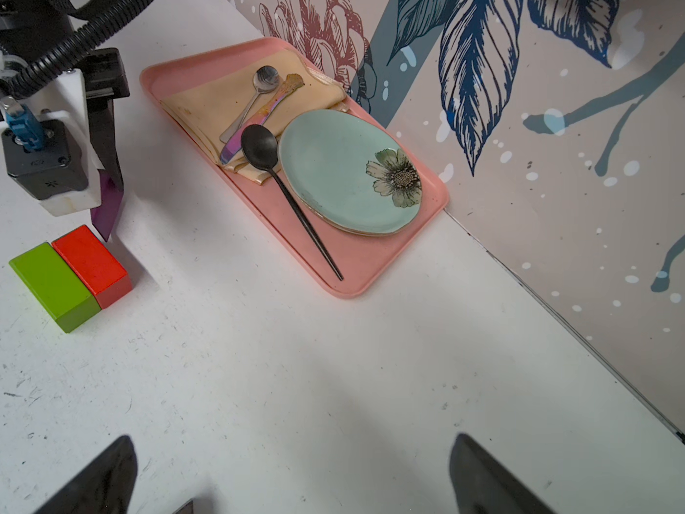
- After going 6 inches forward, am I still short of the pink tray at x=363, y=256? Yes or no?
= Yes.
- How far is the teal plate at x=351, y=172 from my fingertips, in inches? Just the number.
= 15.3
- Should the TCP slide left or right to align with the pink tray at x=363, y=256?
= right
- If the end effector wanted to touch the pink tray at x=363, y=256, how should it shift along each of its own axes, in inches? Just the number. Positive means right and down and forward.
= (3.0, 3.0, 11.3)
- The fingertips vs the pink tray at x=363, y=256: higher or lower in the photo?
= Lower.
